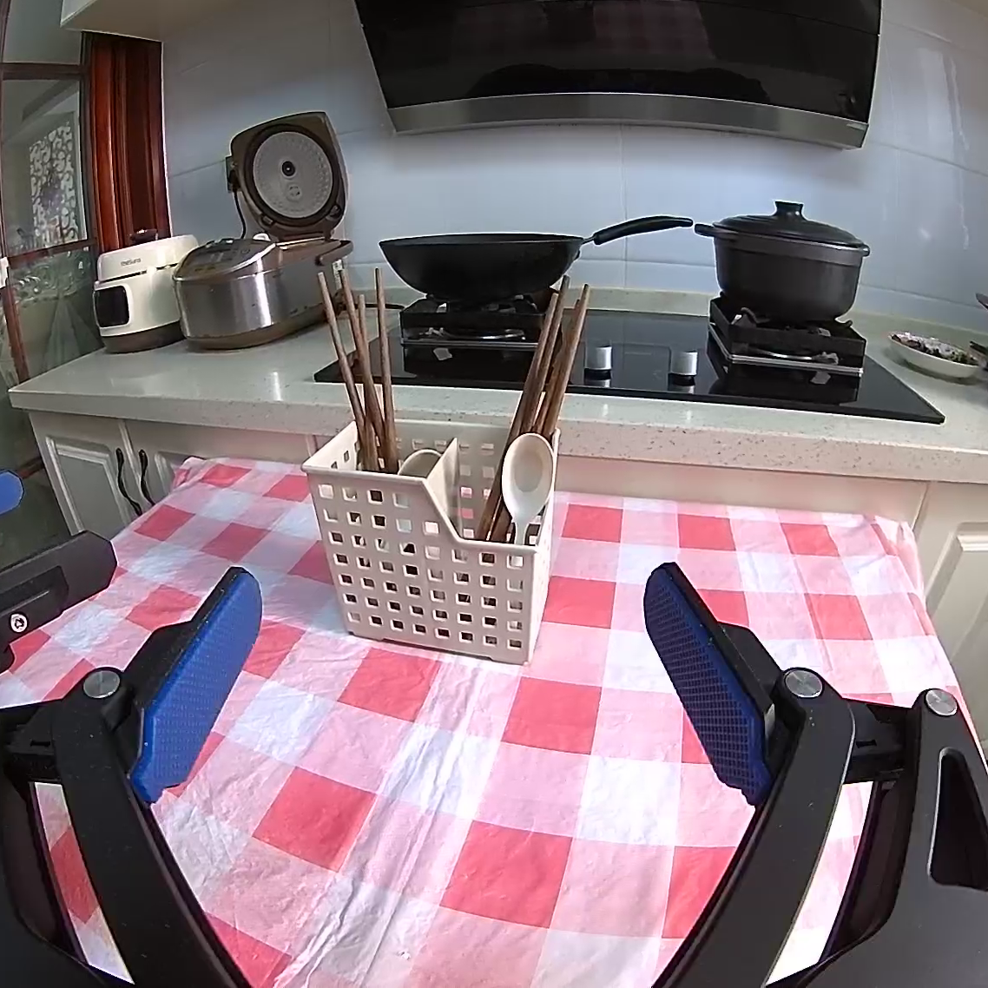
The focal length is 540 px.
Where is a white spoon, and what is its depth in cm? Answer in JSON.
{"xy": [529, 464], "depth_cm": 34.0}
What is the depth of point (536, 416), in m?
0.353
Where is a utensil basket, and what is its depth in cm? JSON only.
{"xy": [408, 566], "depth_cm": 34.1}
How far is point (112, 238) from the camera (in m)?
1.180
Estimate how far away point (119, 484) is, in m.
0.804
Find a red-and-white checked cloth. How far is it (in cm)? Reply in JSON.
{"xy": [385, 813], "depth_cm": 24.6}
